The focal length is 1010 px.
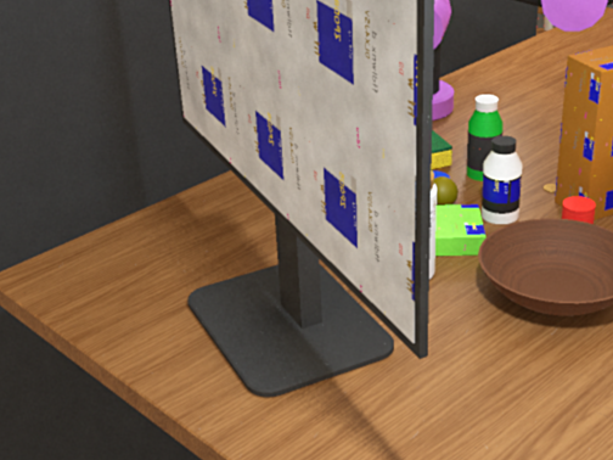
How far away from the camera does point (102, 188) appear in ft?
5.005

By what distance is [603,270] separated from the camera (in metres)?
1.170

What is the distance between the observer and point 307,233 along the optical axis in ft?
3.238

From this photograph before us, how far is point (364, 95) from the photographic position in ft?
2.620

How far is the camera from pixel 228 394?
102.5 cm

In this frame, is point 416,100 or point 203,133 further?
point 203,133

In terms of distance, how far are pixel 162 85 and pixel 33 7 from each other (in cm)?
25.3

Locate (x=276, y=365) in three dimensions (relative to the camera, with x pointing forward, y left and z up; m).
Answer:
(1.047, 0.031, -0.141)

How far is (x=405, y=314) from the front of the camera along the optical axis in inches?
32.78

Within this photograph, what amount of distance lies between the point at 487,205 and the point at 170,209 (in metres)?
0.425

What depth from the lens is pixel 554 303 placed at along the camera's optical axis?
1.062 m

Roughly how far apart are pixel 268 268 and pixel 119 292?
179 mm

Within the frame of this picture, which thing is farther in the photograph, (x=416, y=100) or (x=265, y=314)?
(x=265, y=314)

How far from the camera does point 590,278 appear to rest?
1.173 m

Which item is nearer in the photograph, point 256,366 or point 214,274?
point 256,366

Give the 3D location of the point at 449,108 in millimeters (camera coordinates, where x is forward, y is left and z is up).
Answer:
(1601, -227, 192)

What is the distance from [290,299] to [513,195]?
0.352 metres

